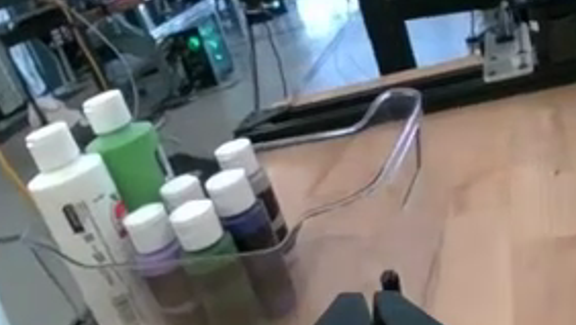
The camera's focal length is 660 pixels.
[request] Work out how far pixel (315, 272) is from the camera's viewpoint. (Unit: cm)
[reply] 49.0 cm
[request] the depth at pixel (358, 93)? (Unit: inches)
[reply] 31.9 in
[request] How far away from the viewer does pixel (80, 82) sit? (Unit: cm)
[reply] 463.7 cm
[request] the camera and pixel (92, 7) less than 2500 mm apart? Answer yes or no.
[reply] no
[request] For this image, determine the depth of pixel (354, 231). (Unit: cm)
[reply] 52.6 cm
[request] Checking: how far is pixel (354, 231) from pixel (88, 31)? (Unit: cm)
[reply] 416.6 cm
